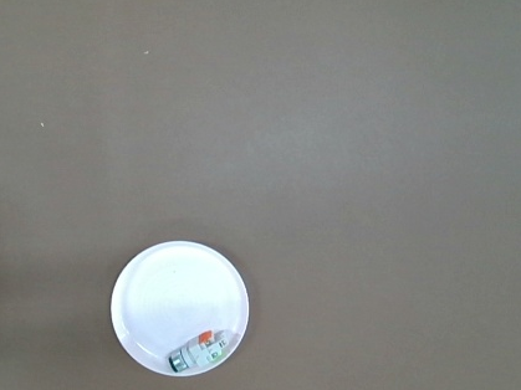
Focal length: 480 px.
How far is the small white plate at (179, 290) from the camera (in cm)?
64.5
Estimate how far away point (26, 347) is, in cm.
66.5
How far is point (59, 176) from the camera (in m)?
0.644
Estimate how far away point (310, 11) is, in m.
0.629
